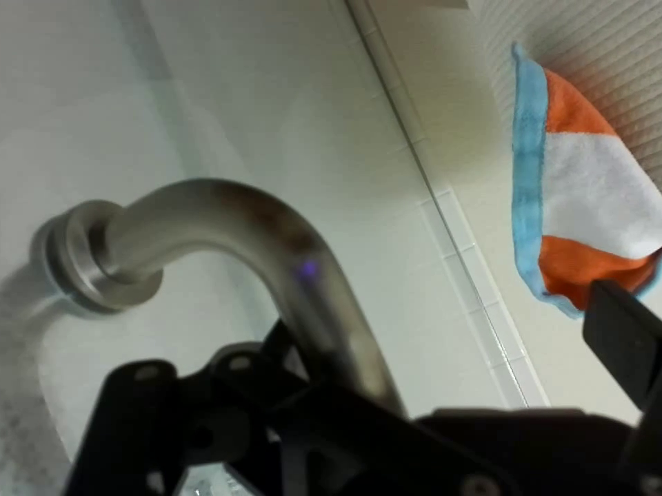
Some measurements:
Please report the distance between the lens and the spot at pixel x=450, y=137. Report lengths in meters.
0.915

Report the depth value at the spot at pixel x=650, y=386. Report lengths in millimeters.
125

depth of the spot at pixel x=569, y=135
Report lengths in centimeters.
35.9

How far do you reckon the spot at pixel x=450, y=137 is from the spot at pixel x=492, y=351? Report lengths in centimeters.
41.2

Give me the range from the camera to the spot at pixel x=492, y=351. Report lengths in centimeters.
94.9

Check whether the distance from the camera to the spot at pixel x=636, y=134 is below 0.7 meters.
Yes.

